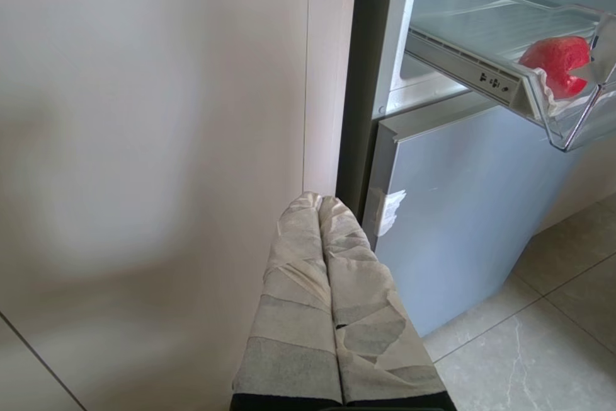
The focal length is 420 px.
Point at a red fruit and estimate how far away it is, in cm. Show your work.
Position in the image: (554, 54)
Edge pixels: (547, 77), (584, 39)
Span in pixels = sqrt((584 - 547)**2 + (77 - 39)**2) = 53 px
Real span ~ 6.1 cm
Distance = focal length * real span / span in pixels = 420 * 6.1 / 53 = 48.3 cm
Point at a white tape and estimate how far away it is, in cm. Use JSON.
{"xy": [389, 199], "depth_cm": 65.3}
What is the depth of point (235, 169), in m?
0.580
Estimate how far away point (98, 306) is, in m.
0.625
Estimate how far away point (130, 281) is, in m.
0.623
